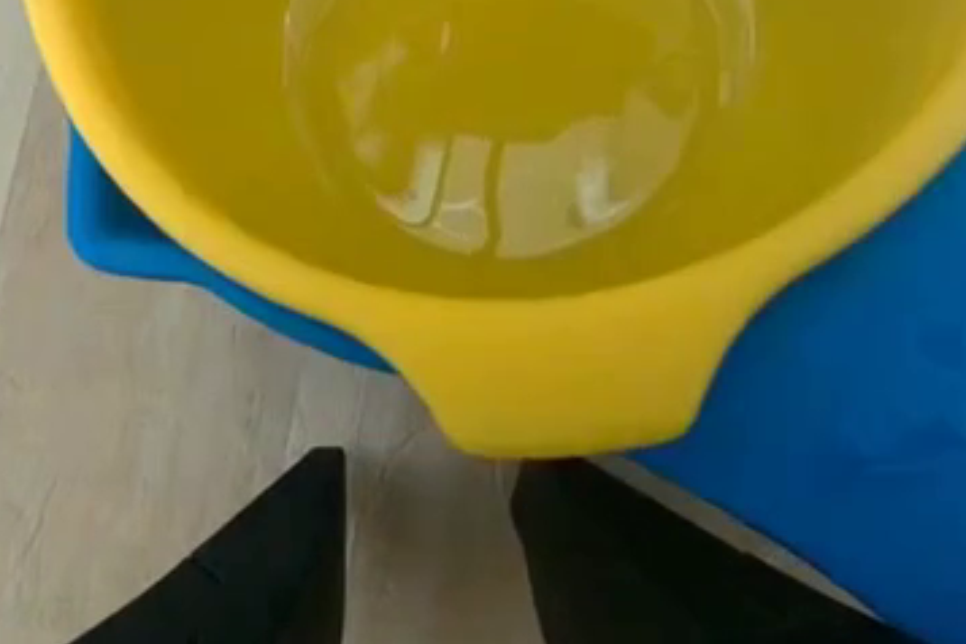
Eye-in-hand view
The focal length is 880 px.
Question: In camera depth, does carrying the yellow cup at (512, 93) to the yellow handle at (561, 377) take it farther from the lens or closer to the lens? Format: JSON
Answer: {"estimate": "closer"}

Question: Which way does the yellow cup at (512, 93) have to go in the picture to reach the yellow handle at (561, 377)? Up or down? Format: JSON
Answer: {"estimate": "down"}

